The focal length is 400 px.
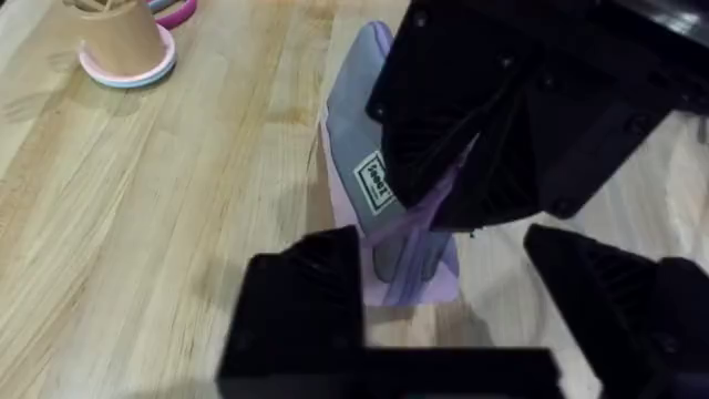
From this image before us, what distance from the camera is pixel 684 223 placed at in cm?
37.6

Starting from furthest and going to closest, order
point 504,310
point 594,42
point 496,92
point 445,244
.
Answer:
1. point 504,310
2. point 445,244
3. point 496,92
4. point 594,42

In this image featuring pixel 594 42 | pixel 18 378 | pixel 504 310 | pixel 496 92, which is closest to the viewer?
pixel 594 42

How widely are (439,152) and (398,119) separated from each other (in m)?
0.021

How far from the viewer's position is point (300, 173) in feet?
1.131

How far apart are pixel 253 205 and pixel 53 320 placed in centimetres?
15.2

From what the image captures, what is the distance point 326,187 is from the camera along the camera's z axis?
34.2 cm

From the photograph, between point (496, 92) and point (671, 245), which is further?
point (671, 245)

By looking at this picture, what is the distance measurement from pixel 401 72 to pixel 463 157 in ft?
0.155

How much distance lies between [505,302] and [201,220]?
0.810 ft

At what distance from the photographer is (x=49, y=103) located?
34.3cm

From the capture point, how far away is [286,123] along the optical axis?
14.43 inches

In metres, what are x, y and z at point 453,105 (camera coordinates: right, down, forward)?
(0.036, -0.034, 0.142)

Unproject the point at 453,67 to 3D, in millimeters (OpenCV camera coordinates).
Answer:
(34, -45, 134)

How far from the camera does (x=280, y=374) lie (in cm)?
9.5

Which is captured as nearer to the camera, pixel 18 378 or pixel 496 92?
pixel 496 92

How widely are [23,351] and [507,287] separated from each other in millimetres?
342

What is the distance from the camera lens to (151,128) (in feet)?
1.134

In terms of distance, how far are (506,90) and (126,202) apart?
0.951 feet

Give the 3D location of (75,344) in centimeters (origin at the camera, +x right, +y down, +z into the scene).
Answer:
(-18.0, 9.2, 26.3)

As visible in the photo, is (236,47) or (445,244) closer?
(445,244)

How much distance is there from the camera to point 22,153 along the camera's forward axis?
0.319 metres

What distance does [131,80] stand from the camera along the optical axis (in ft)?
1.137
